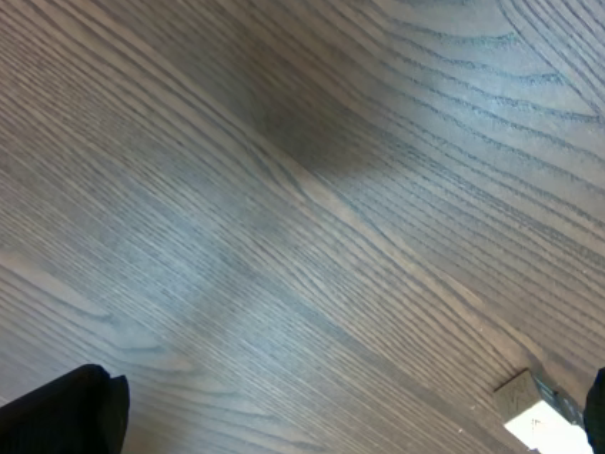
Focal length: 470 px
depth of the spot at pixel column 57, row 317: 32.2 cm.
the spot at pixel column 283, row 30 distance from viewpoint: 23.5 cm.
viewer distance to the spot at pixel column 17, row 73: 26.0 cm.
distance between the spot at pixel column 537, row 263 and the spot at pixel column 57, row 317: 31.1 cm.
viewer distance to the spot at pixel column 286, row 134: 25.5 cm.
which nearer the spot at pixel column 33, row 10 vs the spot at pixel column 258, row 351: The spot at pixel column 33, row 10.
